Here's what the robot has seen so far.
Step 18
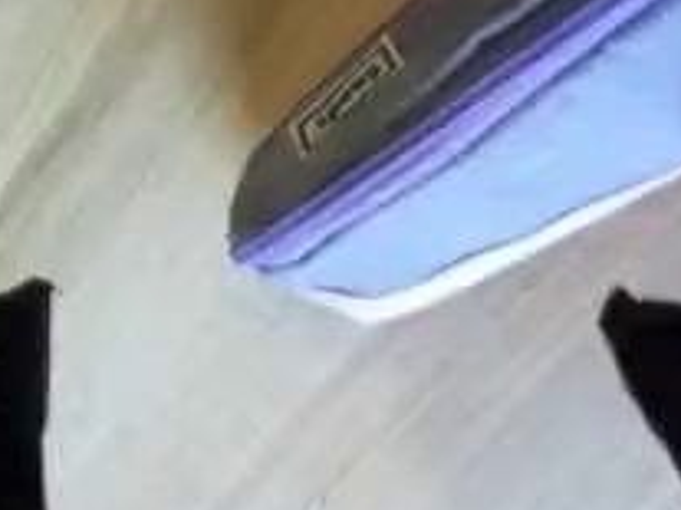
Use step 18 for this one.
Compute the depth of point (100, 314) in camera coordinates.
around 44 cm

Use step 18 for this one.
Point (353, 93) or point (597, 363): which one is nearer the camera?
point (353, 93)

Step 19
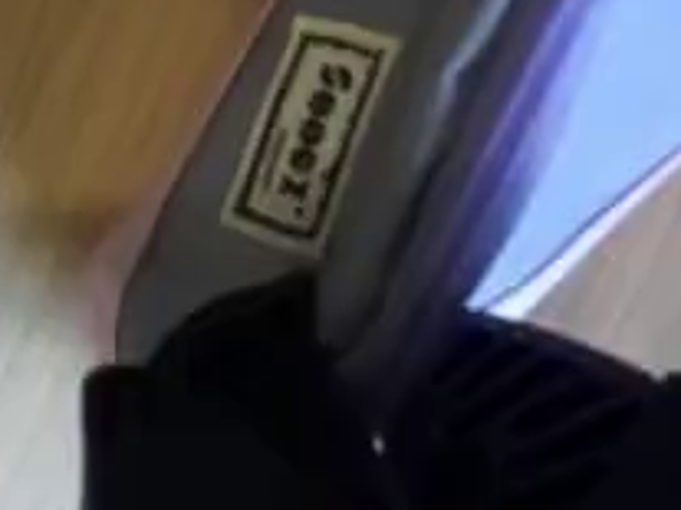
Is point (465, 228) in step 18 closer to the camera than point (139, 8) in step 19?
no

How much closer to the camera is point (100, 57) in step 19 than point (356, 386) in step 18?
15 cm

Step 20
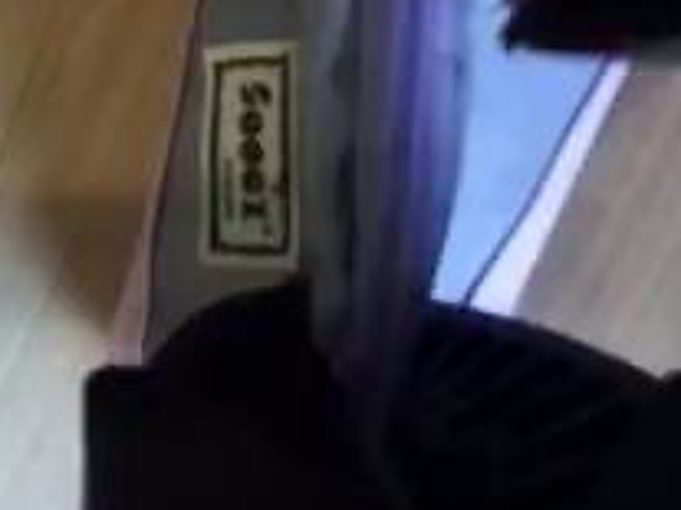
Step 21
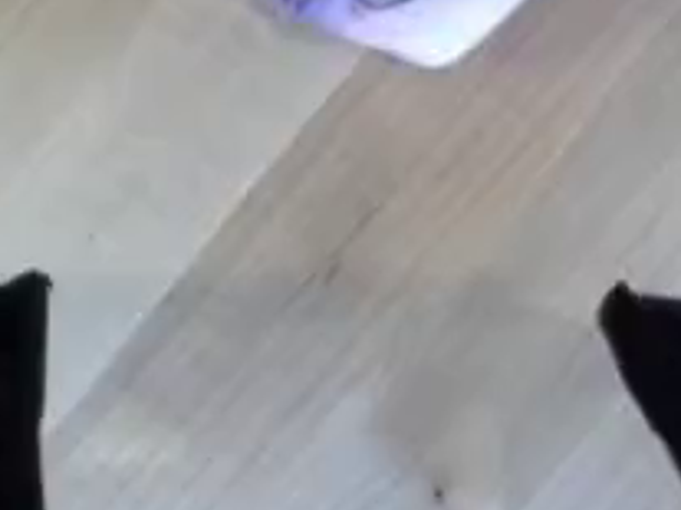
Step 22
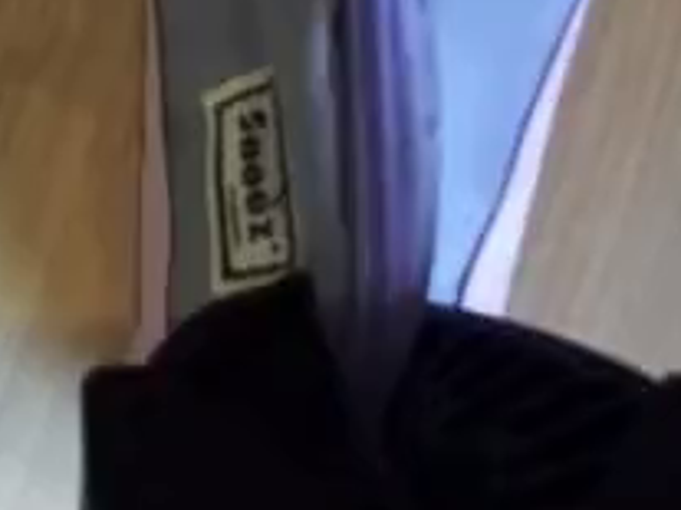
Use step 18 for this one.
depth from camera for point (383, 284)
around 33 cm

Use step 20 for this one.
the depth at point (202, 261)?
around 20 cm

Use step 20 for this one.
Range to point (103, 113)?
around 26 cm

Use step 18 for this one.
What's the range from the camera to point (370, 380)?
around 41 cm

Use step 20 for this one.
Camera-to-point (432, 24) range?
around 18 cm

